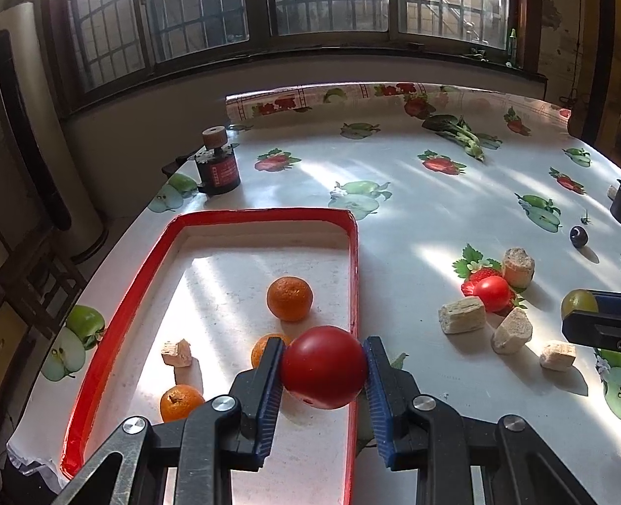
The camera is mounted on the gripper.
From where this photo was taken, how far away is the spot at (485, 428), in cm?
about 6.6 centimetres

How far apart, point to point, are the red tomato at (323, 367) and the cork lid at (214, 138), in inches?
about 14.5 inches

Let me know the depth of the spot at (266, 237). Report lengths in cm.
about 33.2 centimetres

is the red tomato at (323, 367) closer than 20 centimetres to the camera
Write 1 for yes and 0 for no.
1

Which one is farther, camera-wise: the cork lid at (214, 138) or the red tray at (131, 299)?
the cork lid

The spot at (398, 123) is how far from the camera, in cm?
about 59.6 centimetres

